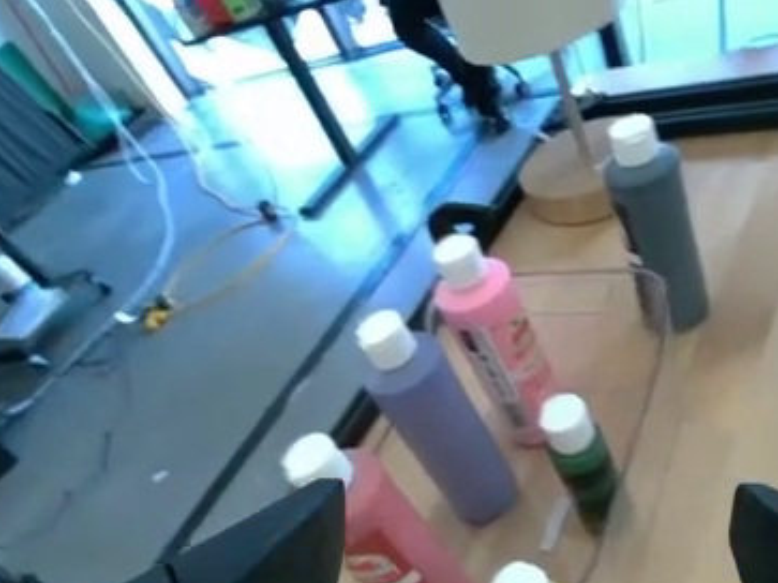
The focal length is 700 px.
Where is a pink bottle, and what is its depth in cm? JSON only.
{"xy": [481, 307], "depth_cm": 41.1}
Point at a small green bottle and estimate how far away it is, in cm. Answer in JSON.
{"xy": [577, 446], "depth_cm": 37.7}
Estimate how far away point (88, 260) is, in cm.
351.7
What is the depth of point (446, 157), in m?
2.87
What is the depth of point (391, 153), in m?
3.10
